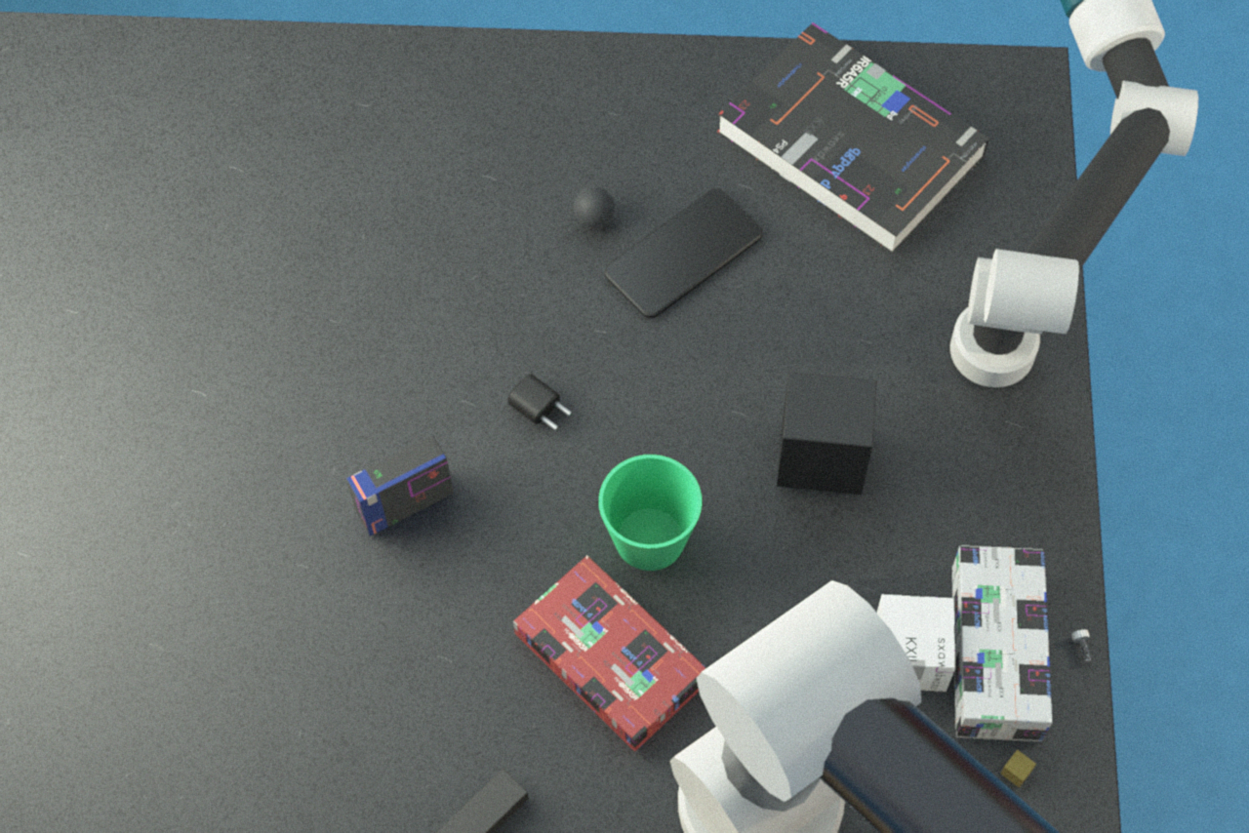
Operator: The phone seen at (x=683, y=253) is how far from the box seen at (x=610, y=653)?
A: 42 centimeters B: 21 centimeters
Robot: A
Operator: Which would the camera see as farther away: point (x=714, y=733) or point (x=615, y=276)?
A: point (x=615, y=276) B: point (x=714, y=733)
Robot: A
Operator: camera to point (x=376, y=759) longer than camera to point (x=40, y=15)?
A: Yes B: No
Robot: B
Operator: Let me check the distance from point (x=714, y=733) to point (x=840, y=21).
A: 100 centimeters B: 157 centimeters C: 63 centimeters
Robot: B
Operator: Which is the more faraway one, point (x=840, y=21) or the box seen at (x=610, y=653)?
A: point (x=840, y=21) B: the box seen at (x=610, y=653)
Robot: A
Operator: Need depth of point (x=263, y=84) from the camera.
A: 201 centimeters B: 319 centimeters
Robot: A
